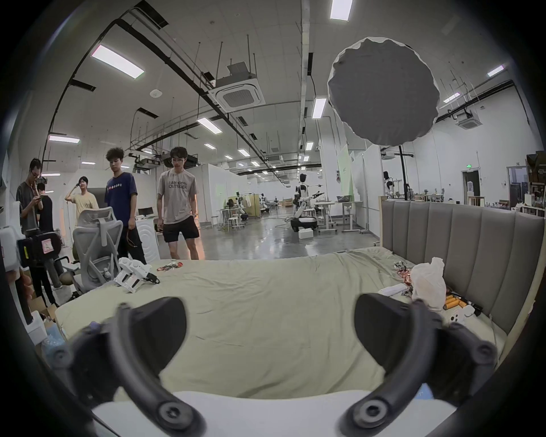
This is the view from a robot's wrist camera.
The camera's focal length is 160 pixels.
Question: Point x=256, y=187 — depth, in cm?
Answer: Around 761.8 centimetres.

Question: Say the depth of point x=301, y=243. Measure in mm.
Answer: Depth: 3302 millimetres.

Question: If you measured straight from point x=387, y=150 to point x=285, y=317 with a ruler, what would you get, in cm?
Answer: The distance is about 1070.2 centimetres.

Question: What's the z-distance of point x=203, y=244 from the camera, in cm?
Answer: It's 402.4 centimetres away.

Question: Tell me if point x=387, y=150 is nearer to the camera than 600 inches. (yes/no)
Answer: Yes.

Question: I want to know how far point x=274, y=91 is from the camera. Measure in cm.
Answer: Roughly 493.8 centimetres.

